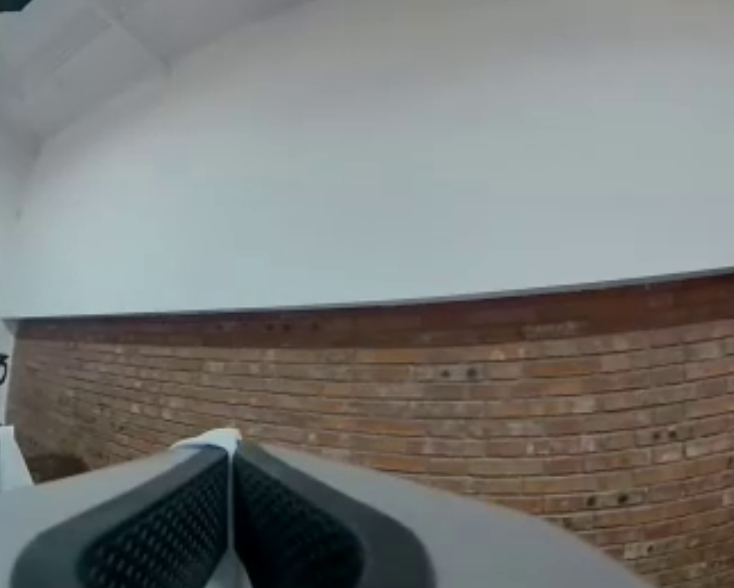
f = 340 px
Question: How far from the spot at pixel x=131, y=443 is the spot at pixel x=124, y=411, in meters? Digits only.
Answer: 0.17

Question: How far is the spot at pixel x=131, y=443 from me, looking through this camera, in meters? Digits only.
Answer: 1.35

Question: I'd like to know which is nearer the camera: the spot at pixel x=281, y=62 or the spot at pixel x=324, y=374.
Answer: spot at pixel x=324, y=374

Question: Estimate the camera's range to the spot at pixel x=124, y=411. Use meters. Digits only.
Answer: 1.40

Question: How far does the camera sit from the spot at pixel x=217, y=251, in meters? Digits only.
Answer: 1.31

